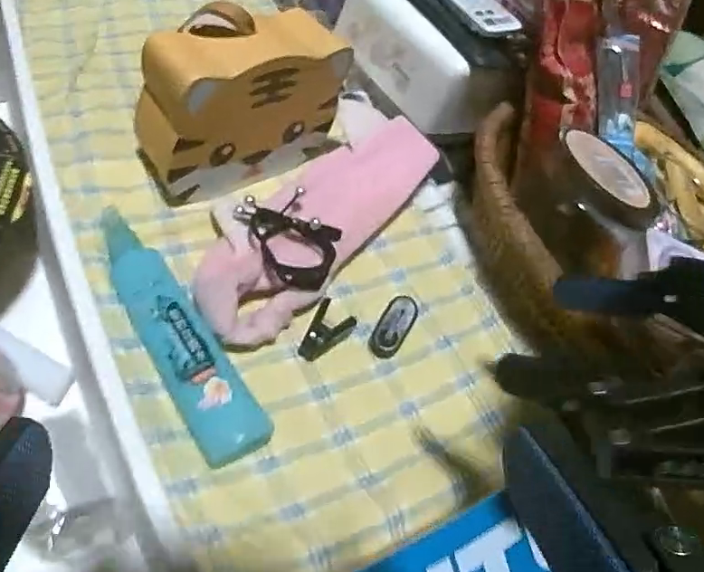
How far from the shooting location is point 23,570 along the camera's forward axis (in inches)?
8.00

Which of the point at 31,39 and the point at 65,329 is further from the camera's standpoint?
the point at 31,39

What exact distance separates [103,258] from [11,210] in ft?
0.253

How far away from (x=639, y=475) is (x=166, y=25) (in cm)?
52.7

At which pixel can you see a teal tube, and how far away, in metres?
(189,356), 0.276 metres

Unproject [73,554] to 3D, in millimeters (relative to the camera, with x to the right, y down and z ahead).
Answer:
(-127, 130, 217)

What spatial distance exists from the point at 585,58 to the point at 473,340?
269 millimetres

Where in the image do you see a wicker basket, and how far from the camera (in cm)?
(510, 238), 35.4 cm

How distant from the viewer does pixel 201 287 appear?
0.310 metres

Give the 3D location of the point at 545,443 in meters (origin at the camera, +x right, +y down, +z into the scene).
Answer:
(0.039, 0.031, 0.103)

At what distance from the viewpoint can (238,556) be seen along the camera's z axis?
0.247 metres

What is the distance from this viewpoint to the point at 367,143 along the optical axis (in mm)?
406

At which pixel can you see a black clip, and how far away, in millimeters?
[325, 333], 327 millimeters

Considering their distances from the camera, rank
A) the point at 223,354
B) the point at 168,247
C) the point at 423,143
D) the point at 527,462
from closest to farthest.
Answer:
1. the point at 527,462
2. the point at 223,354
3. the point at 168,247
4. the point at 423,143

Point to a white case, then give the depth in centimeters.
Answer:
(411,57), 45.0 centimeters

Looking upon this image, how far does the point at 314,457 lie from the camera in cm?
29.4

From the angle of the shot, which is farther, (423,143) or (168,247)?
(423,143)

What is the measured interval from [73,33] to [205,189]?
9.43 inches

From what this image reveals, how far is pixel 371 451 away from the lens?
0.307 m

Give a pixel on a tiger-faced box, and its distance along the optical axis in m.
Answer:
(243, 111), 0.327 m

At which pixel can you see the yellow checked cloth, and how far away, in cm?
(366,455), 30.5 cm

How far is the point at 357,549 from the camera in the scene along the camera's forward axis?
0.268 m

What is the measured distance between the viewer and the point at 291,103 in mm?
353
